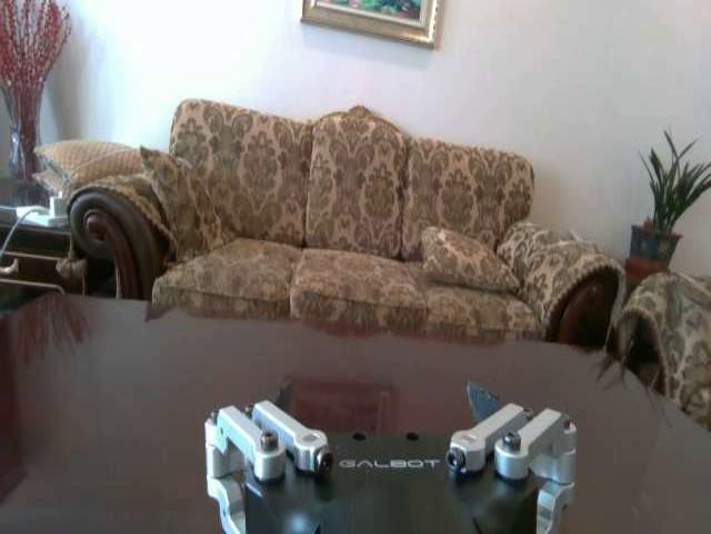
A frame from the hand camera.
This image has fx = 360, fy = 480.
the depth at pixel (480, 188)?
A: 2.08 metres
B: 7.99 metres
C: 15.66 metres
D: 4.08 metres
A
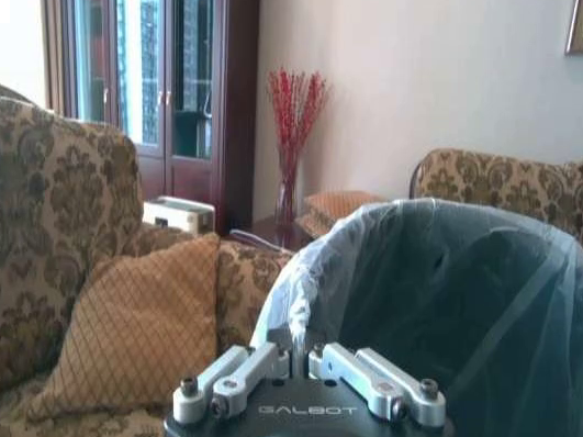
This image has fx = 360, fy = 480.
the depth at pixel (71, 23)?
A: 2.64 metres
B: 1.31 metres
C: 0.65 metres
A
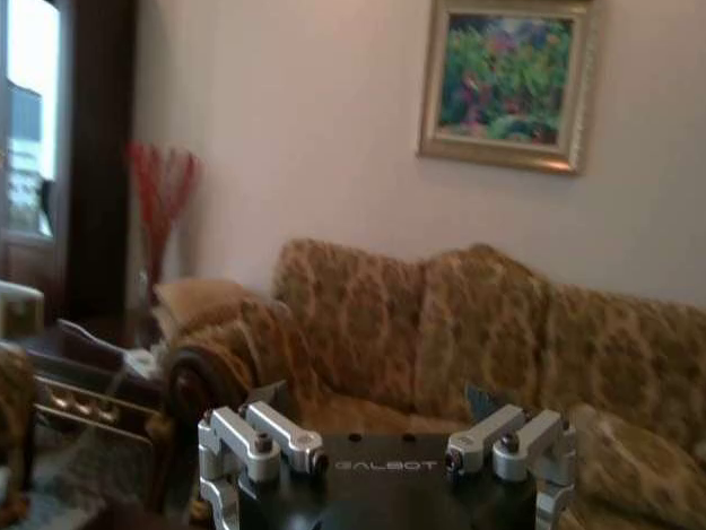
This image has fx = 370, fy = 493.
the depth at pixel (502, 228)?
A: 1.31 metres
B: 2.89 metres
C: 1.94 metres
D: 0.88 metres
C
